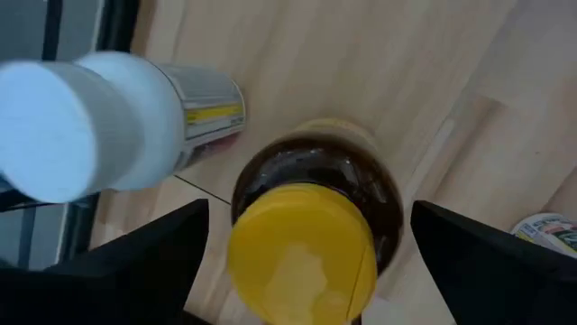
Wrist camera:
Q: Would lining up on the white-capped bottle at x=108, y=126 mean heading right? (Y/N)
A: N
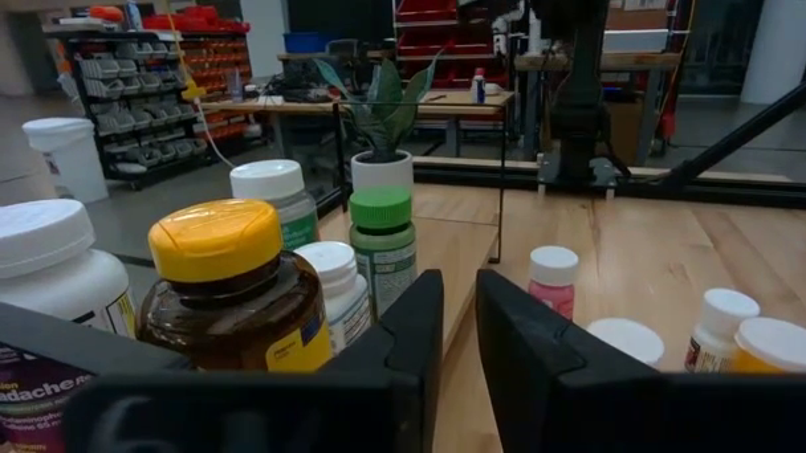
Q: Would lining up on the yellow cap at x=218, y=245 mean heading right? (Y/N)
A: N
